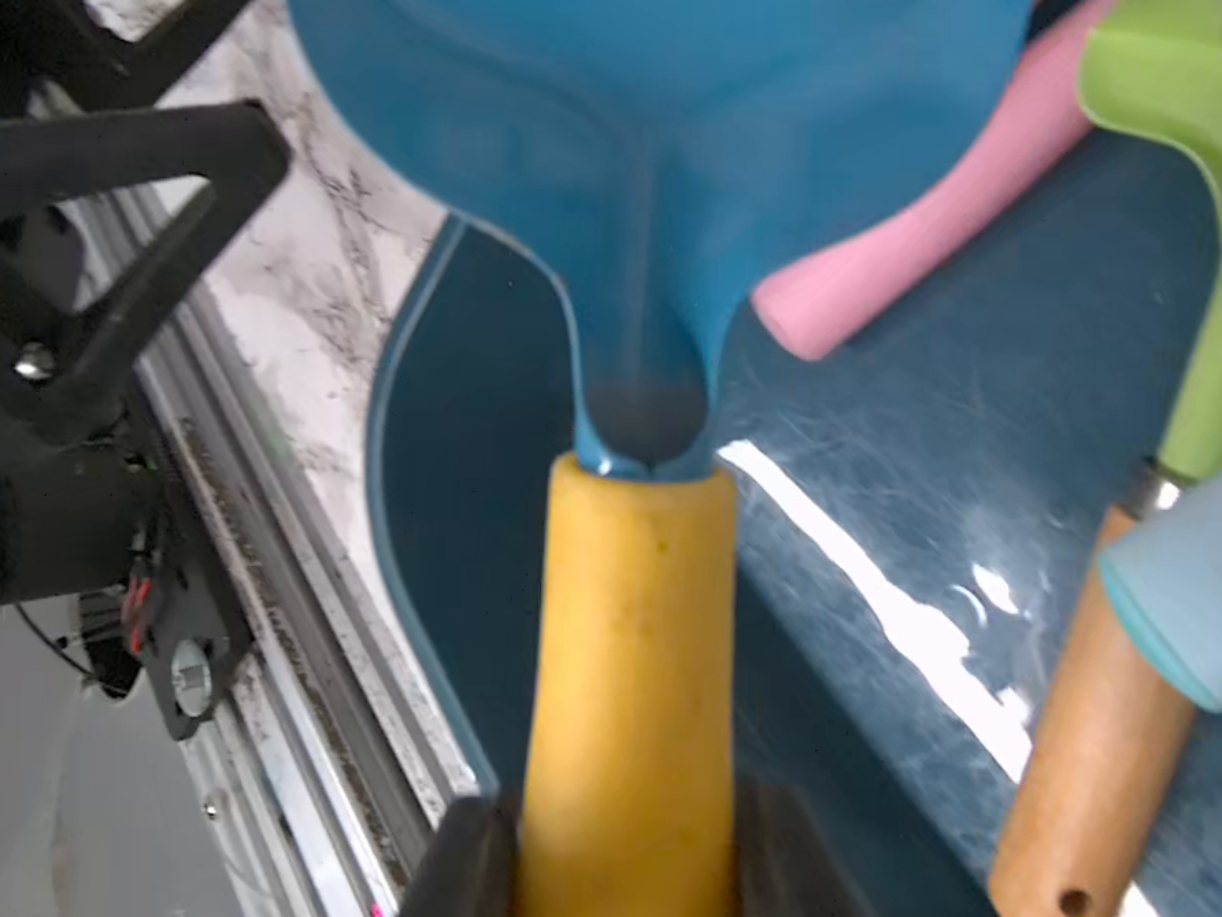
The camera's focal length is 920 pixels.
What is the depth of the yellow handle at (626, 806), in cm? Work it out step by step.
True span ≈ 1.9 cm
Edge pixels: (522, 806), (733, 806)
Span in pixels = 733 − 522 = 211 px
Depth = focal length × true span / span in pixels = 920 × 1.9 / 211 = 8.3 cm
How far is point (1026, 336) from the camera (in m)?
0.194
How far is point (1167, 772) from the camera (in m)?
0.156
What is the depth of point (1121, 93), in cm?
15.1
